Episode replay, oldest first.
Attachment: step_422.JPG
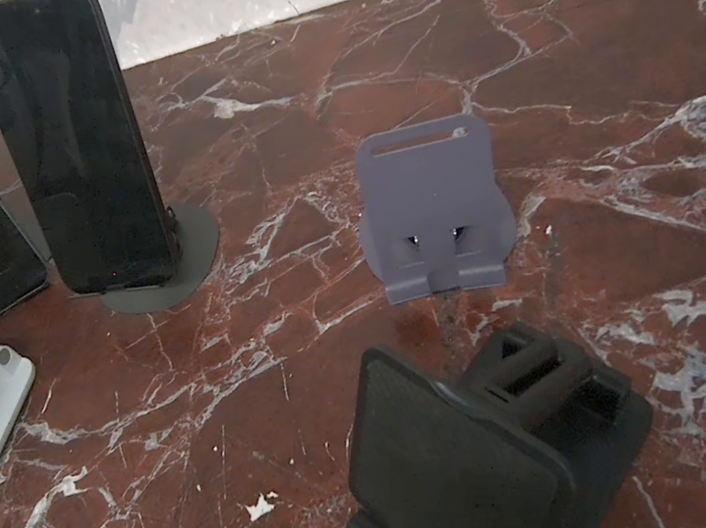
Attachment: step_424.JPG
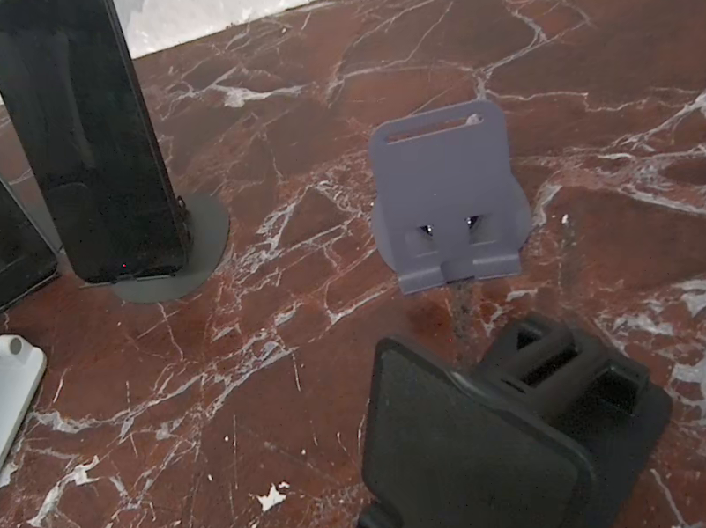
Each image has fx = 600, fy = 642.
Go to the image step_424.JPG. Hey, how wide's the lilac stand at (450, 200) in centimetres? ~7cm.
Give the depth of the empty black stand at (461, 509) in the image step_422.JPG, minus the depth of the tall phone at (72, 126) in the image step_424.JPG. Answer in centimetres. -12cm.
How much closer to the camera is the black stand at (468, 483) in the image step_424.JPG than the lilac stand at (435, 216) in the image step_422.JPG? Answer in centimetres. 10cm.
